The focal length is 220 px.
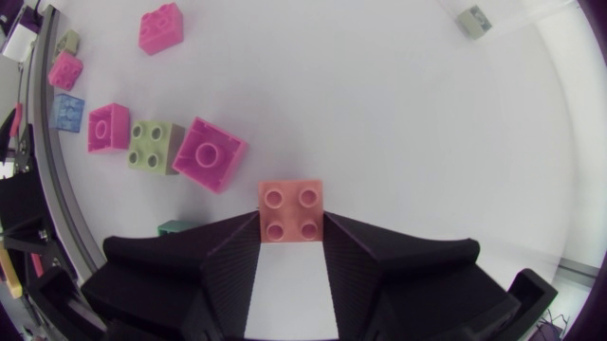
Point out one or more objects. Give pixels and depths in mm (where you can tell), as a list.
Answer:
- orange brick (291,210): 99 mm
- pink brick (210,154): 113 mm
- pale green brick (156,147): 108 mm
- dark green brick (173,227)

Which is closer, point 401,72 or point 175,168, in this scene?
point 175,168

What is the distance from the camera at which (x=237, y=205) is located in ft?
0.422

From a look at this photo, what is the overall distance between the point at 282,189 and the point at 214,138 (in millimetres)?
47

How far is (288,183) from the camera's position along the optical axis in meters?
0.099

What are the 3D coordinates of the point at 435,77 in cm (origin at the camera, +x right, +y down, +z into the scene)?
(11.5, -6.8, 14.0)

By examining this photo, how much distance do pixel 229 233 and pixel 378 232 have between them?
0.048 meters

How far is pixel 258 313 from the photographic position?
127mm

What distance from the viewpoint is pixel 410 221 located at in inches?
5.30

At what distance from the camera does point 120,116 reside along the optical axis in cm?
11.2

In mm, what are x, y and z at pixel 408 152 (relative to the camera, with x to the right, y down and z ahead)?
(79, -5, 136)

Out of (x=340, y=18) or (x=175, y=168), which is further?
(x=340, y=18)

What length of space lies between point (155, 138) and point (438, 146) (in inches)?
7.62

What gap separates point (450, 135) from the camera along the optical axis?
13.9cm

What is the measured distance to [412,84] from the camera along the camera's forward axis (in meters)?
0.138

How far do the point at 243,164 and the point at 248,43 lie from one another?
0.084 m

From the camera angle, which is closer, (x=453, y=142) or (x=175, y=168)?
(x=175, y=168)

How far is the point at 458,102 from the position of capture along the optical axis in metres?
0.141
